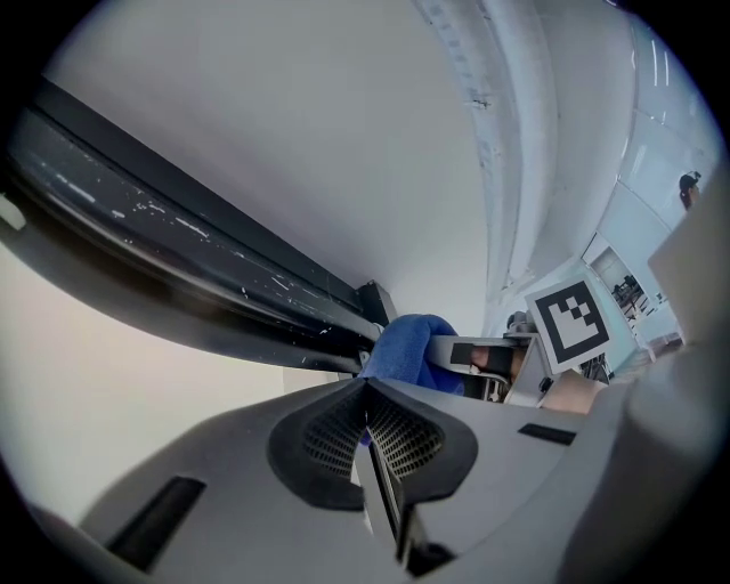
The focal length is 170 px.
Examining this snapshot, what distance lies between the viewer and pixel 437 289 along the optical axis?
0.446 meters

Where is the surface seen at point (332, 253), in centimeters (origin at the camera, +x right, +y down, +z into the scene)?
(-5.3, -6.6, 27.7)

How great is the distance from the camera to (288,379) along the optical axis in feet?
0.678

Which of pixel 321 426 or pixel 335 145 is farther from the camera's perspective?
pixel 335 145

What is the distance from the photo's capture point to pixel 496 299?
126.3 cm

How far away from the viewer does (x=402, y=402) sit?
75 millimetres

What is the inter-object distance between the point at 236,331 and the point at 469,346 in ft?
0.617

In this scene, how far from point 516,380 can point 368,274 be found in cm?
28.5

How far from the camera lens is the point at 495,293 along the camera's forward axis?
1165 mm

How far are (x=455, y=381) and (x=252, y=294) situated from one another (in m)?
0.190

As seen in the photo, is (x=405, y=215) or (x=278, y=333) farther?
(x=405, y=215)

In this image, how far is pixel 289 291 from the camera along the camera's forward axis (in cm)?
14.3

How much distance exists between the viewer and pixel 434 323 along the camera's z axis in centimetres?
16.2

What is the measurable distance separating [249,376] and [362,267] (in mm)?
247

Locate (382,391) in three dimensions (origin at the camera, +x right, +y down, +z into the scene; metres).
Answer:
(0.010, 0.054, 0.087)

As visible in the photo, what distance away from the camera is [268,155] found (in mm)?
141

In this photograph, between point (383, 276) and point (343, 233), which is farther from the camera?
point (383, 276)

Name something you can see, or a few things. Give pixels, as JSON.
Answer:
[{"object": "top rail", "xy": [171, 246]}]
